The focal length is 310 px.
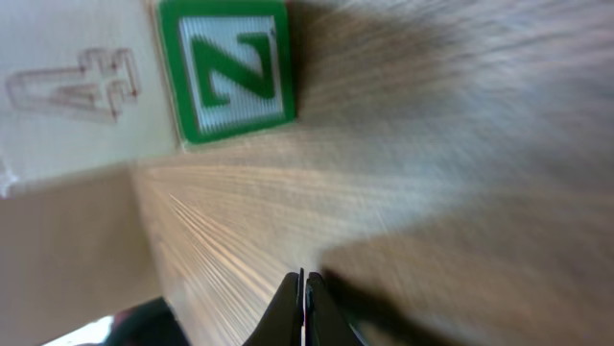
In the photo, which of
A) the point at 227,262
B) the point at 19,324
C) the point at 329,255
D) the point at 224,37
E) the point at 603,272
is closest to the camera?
the point at 603,272

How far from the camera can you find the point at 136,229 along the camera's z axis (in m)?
0.63

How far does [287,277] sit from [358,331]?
0.080ft

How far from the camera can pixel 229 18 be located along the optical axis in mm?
62

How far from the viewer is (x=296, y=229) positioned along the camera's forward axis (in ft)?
0.33

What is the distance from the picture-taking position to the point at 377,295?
0.07 m

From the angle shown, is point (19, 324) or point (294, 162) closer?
point (294, 162)

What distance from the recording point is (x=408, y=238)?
0.06 m

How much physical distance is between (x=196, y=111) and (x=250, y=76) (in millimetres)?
14

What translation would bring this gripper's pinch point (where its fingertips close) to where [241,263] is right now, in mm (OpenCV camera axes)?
(-32, 11, 63)

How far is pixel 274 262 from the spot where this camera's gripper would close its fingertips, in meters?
0.03

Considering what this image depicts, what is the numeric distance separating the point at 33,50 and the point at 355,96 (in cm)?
5.5

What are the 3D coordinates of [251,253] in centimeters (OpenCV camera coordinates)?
(-2.3, 3.6, 14.0)

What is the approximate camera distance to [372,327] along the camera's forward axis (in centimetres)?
7.9

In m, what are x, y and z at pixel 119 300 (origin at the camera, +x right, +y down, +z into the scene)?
(-0.369, 0.255, 0.617)

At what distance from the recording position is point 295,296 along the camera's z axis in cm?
7.5

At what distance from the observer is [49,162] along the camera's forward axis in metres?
0.05

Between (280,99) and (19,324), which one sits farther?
(19,324)

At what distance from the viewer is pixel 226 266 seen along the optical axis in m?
0.18

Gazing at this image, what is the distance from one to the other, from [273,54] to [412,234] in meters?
0.05

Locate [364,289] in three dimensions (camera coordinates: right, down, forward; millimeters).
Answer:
(15, 29, 78)

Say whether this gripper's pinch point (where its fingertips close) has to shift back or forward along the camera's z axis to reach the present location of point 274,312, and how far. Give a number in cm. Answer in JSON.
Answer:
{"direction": "back", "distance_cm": 2.8}

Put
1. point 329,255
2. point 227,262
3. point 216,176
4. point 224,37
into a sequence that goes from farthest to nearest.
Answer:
point 227,262, point 216,176, point 329,255, point 224,37

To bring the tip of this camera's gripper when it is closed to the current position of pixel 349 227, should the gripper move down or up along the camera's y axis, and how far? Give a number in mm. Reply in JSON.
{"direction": "up", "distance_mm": 21}

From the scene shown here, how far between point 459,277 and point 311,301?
0.04 meters

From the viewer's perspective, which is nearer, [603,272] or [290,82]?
[603,272]

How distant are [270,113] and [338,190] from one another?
2.5cm
